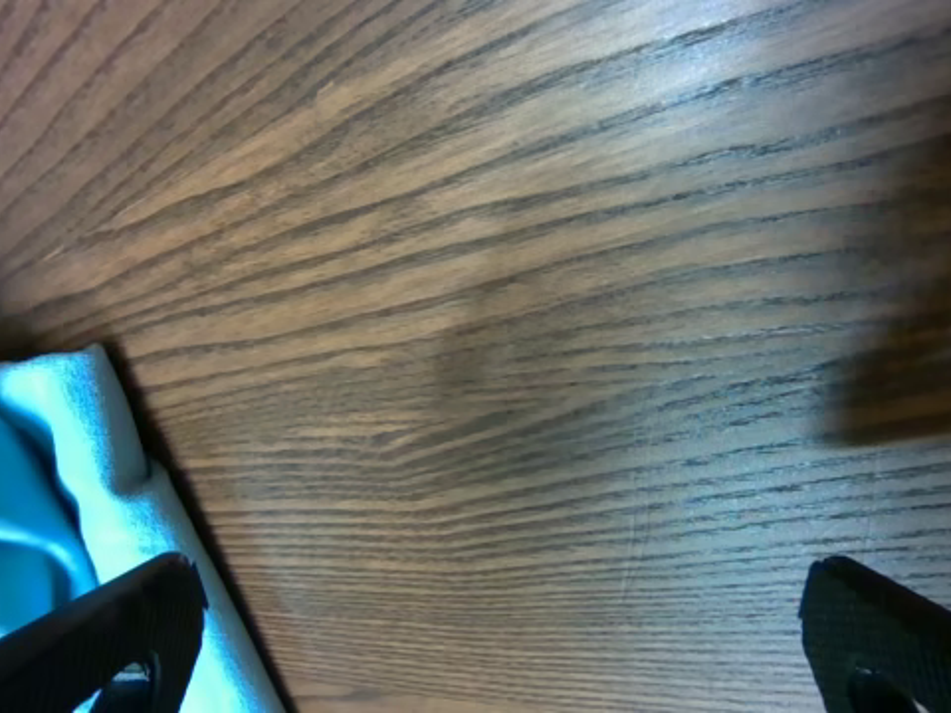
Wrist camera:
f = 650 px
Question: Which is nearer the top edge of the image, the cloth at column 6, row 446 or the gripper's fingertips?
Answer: the cloth at column 6, row 446

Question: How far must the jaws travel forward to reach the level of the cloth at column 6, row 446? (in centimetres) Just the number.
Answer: 9.5

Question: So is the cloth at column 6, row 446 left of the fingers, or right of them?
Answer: left

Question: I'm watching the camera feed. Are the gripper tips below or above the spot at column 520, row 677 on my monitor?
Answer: above

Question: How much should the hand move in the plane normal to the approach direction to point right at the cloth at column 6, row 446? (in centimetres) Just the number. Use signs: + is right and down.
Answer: [-15.4, 3.7]

